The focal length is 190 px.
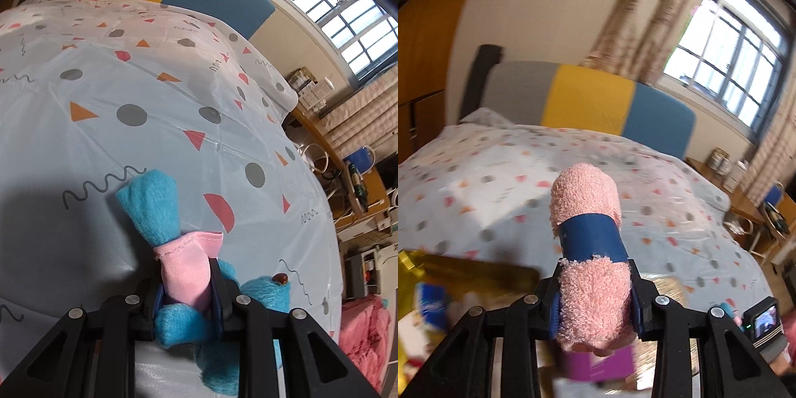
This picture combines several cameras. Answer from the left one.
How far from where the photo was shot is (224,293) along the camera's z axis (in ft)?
0.266

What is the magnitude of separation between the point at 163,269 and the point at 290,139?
841mm

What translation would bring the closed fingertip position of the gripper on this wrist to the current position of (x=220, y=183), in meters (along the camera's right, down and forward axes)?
(0.029, -0.062, 0.059)

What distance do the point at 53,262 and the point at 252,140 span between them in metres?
0.270

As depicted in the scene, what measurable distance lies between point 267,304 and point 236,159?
164mm

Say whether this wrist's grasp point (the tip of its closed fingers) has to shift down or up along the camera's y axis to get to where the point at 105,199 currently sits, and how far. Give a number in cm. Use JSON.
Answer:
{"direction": "up", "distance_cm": 4.7}

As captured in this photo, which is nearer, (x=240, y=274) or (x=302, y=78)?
(x=240, y=274)

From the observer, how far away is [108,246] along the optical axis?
0.106 meters

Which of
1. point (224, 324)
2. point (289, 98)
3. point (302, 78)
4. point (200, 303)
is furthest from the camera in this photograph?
point (302, 78)

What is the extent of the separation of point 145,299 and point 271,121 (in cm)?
41.1

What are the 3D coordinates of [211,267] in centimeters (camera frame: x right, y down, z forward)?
(0.7, 3.9, 10.2)

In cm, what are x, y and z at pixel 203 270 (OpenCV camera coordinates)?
(0.2, 3.7, 9.2)

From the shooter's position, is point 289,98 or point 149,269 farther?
point 289,98

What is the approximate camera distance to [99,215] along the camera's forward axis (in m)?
0.112

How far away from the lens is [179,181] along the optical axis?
0.523ft

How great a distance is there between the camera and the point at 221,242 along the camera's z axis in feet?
0.394

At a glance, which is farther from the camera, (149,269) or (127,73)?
(127,73)

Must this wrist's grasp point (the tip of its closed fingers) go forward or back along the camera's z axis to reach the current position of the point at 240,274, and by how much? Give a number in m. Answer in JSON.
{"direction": "forward", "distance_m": 0.025}

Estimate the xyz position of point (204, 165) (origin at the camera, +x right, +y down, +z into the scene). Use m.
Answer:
(0.006, -0.033, 0.183)

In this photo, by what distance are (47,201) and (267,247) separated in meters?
0.200

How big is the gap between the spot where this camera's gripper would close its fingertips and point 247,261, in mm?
66

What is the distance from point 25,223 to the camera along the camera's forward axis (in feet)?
0.261

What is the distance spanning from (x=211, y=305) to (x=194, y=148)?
0.147m

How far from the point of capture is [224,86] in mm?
267

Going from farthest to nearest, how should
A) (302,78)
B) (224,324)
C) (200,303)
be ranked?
(302,78) → (200,303) → (224,324)

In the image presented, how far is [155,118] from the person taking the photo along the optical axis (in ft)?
0.581

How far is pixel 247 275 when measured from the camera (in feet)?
0.509
